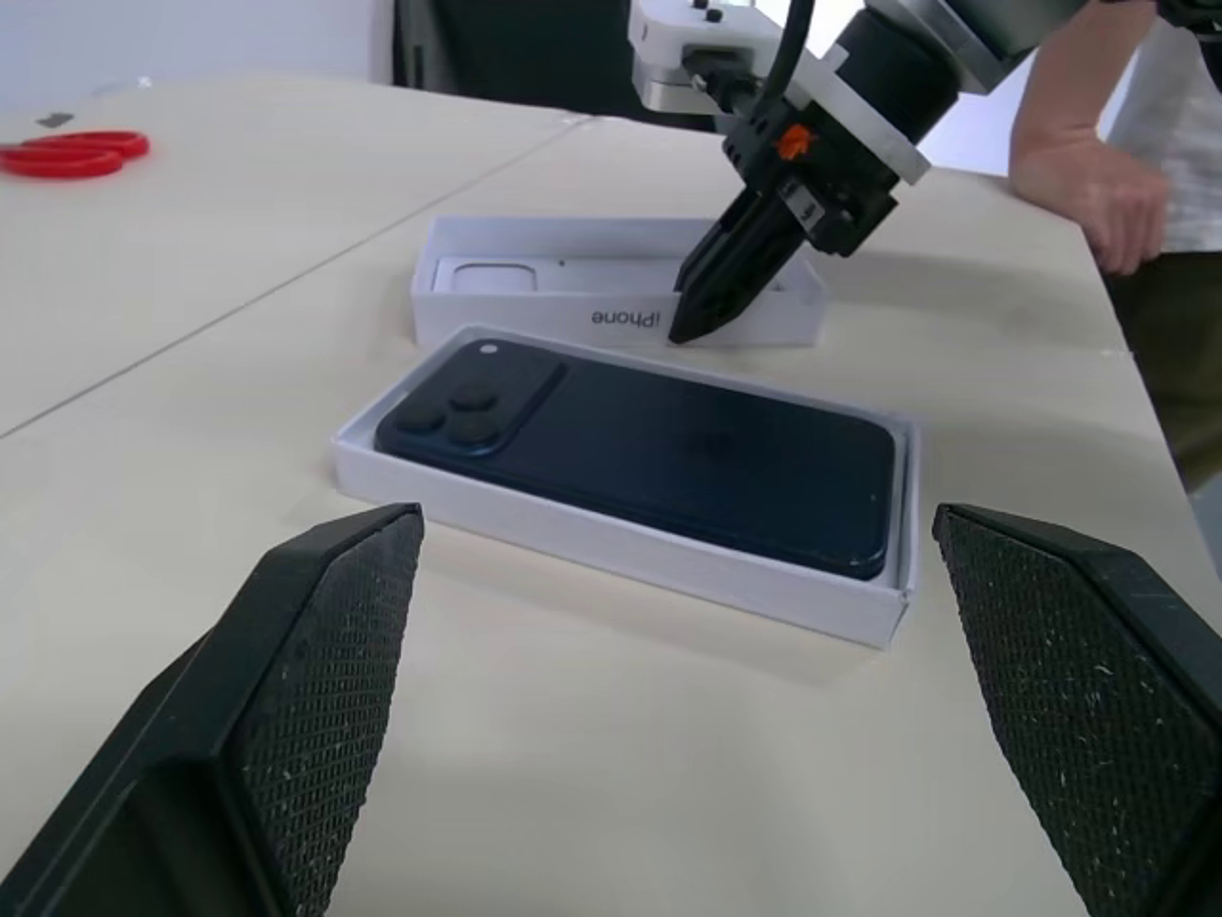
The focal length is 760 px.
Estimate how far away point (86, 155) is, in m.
0.49
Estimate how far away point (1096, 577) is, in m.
0.07
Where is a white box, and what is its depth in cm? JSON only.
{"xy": [850, 610], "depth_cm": 19.2}
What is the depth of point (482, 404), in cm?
23.9
